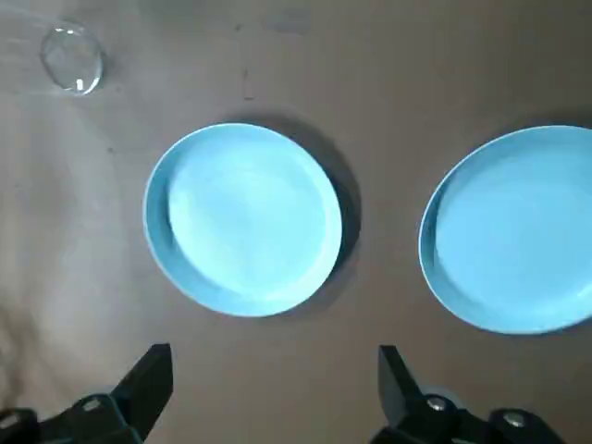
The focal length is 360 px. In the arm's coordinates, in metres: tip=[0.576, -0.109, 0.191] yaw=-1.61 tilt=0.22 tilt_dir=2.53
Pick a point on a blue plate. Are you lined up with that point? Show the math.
Blue plate: at (243, 215)
Where the gripper would land: (312, 222)
Error right in the picture ≈ -0.065 m
Error up in the picture ≈ 0.005 m
Picture right, in the arm's axes = (cos(yaw), sin(yaw)) = (cos(-1.61), sin(-1.61)) = (-0.039, -0.999)
Picture up, in the arm's axes = (-sin(yaw), cos(yaw)) = (0.999, -0.039)
Move = error right · picture right + error up · picture up = -0.065 · (-0.039, -0.999) + 0.005 · (0.999, -0.039) = (0.008, 0.065) m
Goal = tip + move = (0.576, -0.109) + (0.008, 0.065) = (0.584, -0.044) m
Length of the move = √(0.008² + 0.065²) = 0.065 m
Lined up (within 0.02 m)? 0.065 ≥ 0.02, so no
